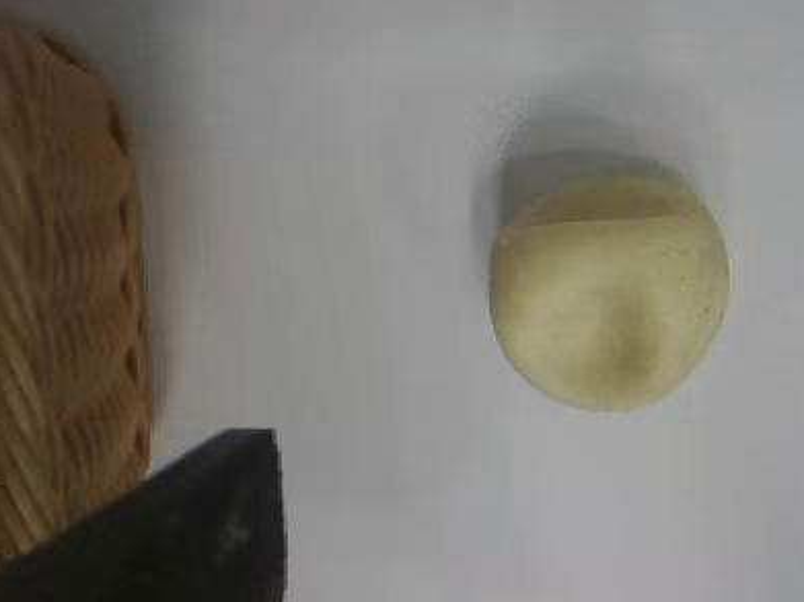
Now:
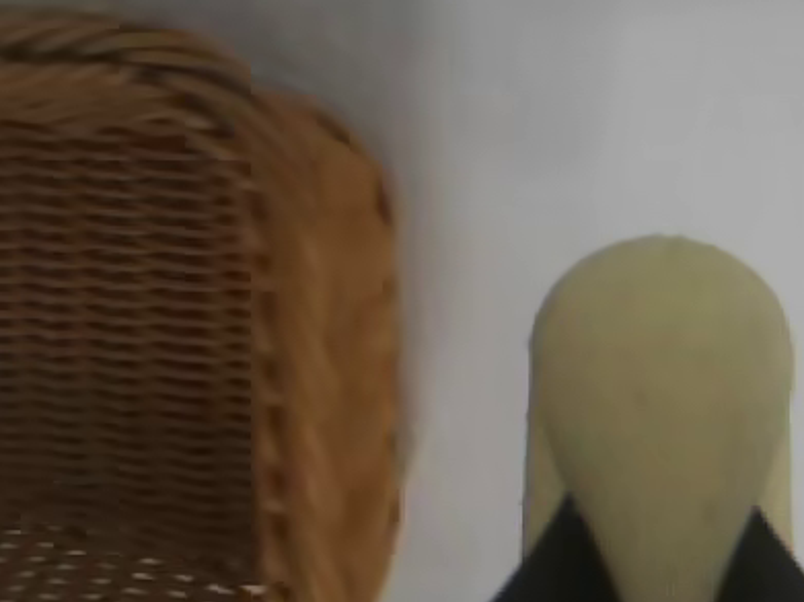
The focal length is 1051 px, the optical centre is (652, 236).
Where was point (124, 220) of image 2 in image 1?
out of view
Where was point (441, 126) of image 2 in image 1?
[190, 53]
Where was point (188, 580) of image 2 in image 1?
out of view
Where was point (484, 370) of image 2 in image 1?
[249, 299]
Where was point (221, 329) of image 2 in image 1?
out of view
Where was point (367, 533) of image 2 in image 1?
[120, 454]
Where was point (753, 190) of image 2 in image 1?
[504, 107]
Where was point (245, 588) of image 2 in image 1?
out of view
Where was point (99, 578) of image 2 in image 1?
out of view
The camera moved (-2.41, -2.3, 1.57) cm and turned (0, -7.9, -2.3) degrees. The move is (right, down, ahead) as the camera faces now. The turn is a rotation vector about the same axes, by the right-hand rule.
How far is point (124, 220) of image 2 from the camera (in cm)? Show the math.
In image 1: out of view, so can't triangulate
Depth ~ 30.1 cm
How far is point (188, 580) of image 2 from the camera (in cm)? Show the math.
In image 1: out of view, so can't triangulate
Depth ~ 30.5 cm
